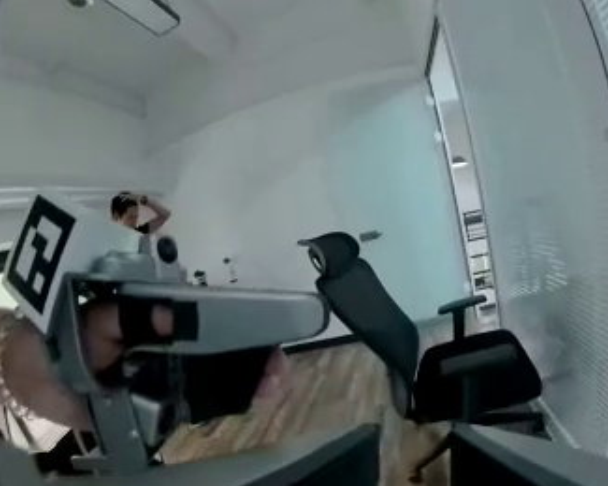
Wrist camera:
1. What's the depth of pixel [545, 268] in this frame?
It's roughly 76.2 cm from the lens.
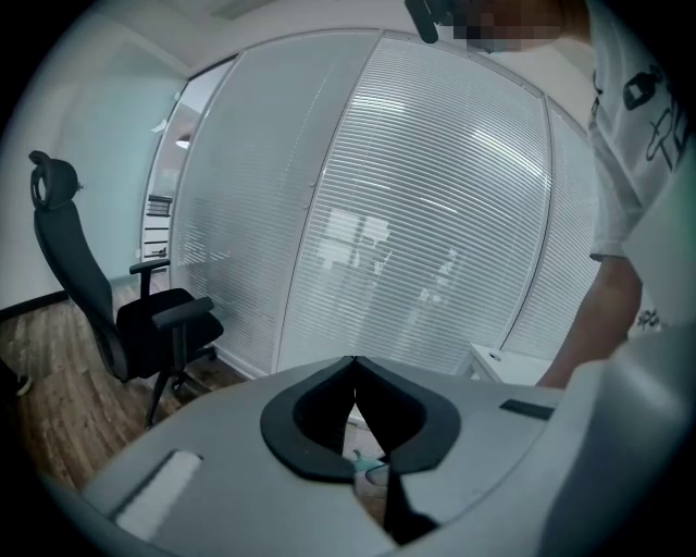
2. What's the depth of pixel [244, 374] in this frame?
It's roughly 89.7 cm from the lens.
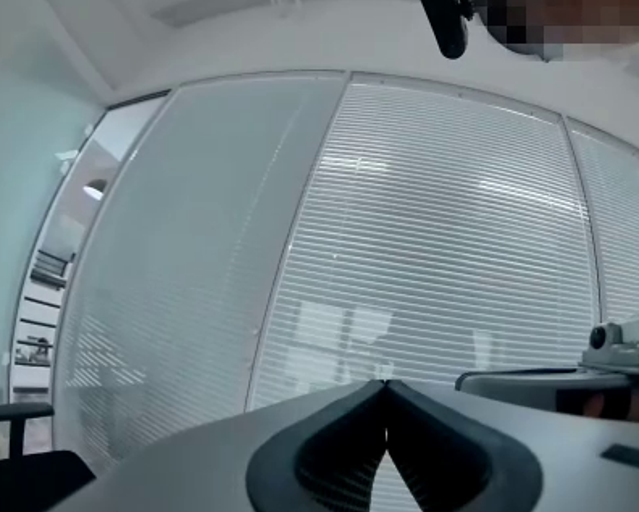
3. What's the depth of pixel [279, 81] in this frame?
It's roughly 117.3 cm from the lens.
